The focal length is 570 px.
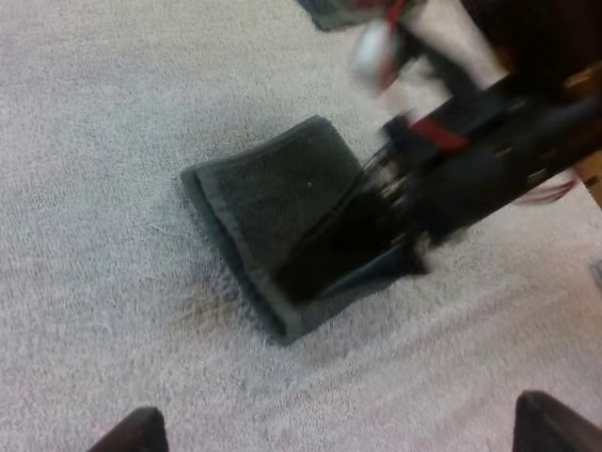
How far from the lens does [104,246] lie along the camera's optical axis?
1.159 feet

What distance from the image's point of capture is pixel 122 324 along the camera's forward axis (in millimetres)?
346

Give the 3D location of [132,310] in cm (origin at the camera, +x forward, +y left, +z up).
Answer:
(35.1, 11.1, -4.5)

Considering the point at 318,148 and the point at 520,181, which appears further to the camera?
the point at 318,148

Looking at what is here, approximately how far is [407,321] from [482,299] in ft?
0.283

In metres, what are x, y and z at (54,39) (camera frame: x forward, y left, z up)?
(0.371, 0.167, 0.127)

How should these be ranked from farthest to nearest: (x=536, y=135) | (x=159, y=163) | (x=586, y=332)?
1. (x=586, y=332)
2. (x=159, y=163)
3. (x=536, y=135)

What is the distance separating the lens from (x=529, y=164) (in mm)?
277

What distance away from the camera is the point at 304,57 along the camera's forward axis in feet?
1.547

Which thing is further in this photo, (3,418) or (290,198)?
(290,198)

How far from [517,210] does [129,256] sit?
0.371 metres

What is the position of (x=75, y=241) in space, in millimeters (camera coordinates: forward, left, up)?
(345, 143, -3)

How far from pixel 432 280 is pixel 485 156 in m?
0.213

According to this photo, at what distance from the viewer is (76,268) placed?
34.2 cm

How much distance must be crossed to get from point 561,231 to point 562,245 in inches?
0.59

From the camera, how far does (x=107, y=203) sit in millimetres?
361

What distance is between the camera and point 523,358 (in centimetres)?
50.4

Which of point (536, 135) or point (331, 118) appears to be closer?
point (536, 135)

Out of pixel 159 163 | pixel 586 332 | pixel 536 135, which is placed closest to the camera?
pixel 536 135

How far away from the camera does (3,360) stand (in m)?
0.311

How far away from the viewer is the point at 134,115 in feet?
1.264

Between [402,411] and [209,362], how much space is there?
15.4 centimetres

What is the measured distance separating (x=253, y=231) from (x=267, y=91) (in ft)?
0.376
